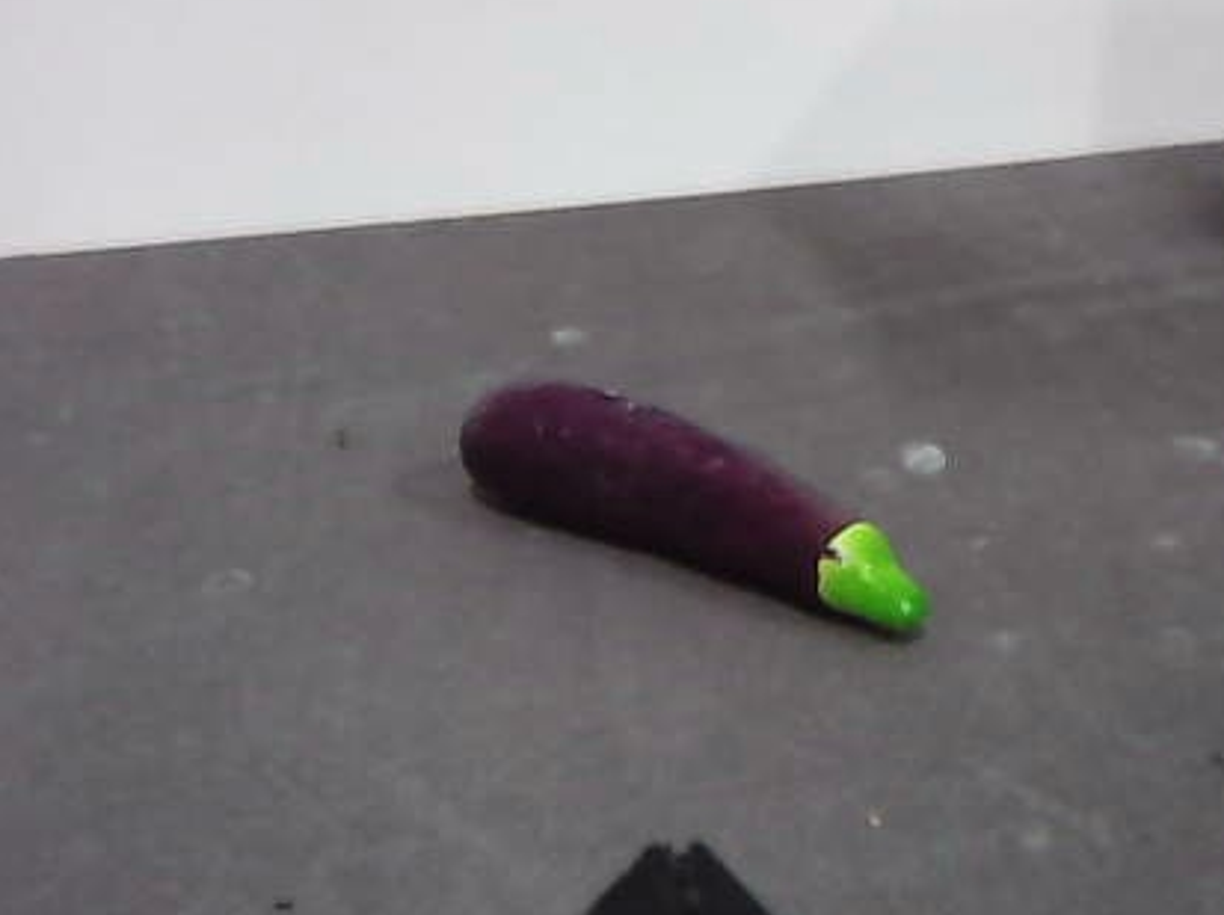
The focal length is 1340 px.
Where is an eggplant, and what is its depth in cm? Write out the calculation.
Pixel: (570, 454)
Opposite edges: (681, 560), (720, 439)
Size in pixels = √((720 - 681)² + (560 - 439)²) = 127 px
Actual size ≈ 3.7 cm
Depth = focal length · actual size / size in pixels = 1340 · 3.7 / 127 = 39.0 cm
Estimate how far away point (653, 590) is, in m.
0.391
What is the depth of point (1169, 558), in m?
0.391
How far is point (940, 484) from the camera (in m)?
0.435
